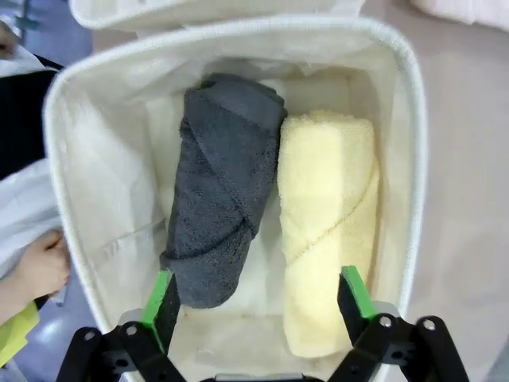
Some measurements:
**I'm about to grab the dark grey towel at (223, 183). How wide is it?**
7.5 centimeters

